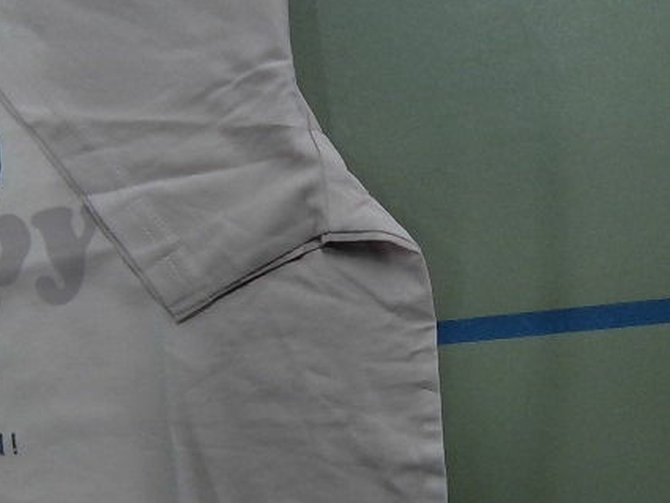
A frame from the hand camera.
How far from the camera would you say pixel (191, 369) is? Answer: 31.4 centimeters.
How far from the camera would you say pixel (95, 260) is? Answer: 32.4 centimeters.
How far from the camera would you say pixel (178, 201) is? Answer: 31.9 centimeters.
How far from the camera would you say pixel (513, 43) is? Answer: 30.1 centimeters.
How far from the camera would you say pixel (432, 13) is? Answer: 30.7 centimeters.
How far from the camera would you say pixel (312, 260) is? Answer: 30.9 centimeters.
